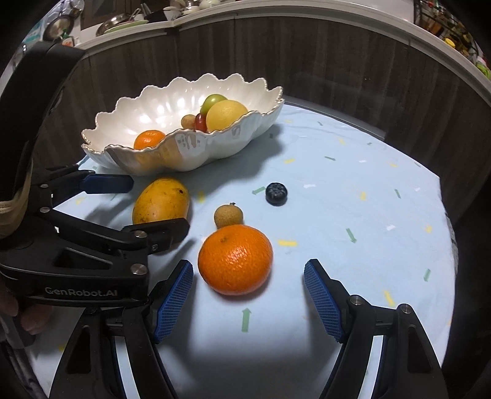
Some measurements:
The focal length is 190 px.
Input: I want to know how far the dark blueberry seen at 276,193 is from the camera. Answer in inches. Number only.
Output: 6.7
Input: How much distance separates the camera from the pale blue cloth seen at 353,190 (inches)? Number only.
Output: 7.3
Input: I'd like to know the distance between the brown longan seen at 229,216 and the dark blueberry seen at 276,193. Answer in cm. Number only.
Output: 5.2
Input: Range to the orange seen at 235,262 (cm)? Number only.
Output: 9.9
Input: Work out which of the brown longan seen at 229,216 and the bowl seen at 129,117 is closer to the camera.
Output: brown longan
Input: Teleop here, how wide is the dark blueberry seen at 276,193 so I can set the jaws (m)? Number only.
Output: 0.021
